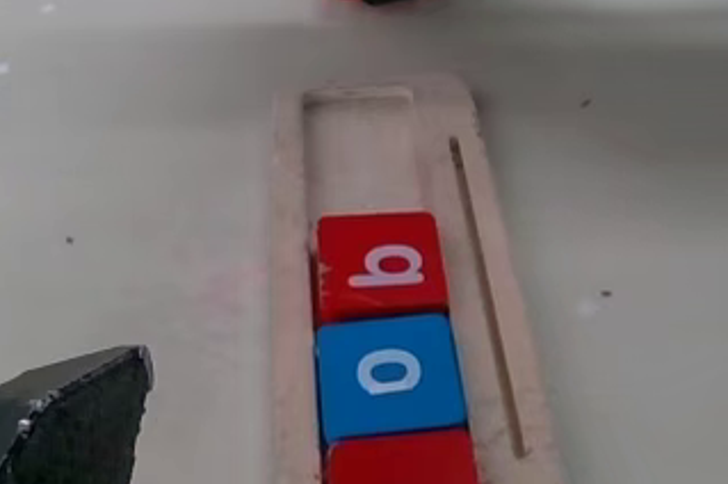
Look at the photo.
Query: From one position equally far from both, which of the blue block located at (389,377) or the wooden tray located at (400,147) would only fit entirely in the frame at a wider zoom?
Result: the wooden tray
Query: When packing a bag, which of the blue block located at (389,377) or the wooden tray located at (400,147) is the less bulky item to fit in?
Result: the blue block
